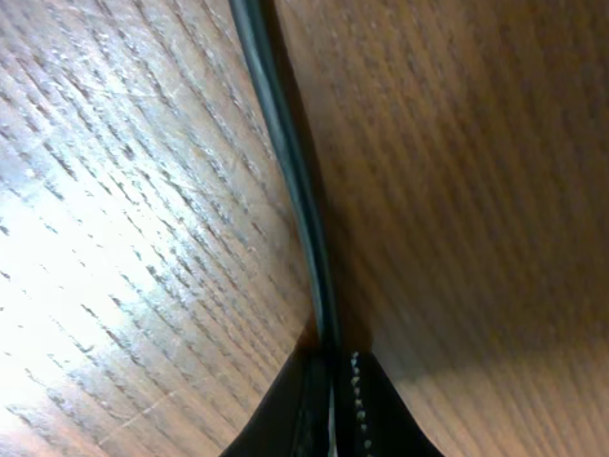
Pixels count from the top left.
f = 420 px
Q1. How far into the scene is pixel (293, 233), counting from the camera?
(A) 0.7in
(B) 0.3in
(C) 3.2in
(D) 1.5in
A1. C

Q2. Depth of pixel (341, 116) from the viewer?
(A) 6.1in
(B) 2.8in
A2. B

Q3. So how far away from us is pixel (382, 260) in this picture?
(A) 3.3in
(B) 1.8in
A3. A

Q4. What distance is there between pixel (341, 116) and pixel (186, 418)?
(A) 3.2in
(B) 14.5in
(C) 6.8in
A4. A

Q5. Could you figure out which of pixel (494, 436) and pixel (21, 262) is farther away?
(A) pixel (494, 436)
(B) pixel (21, 262)
A5. A

Q6. Pixel (186, 418) is it farther from camera than pixel (604, 17)?
(A) Yes
(B) No
A6. A

Q7. What is the distance between pixel (604, 17) and pixel (382, 260), measured point to point?
(A) 2.2in
(B) 1.1in
(C) 0.6in
A7. A

